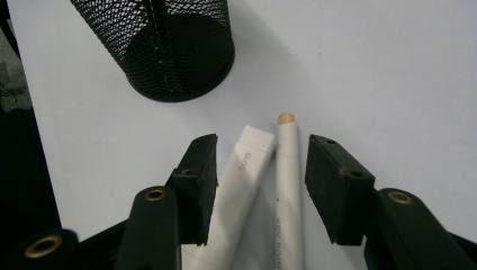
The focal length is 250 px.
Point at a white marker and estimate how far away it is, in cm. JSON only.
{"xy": [288, 186], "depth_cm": 12.8}
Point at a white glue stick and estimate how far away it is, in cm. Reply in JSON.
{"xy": [242, 180], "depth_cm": 12.1}
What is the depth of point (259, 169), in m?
0.123
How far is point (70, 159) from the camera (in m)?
0.154
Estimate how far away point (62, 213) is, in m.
0.140
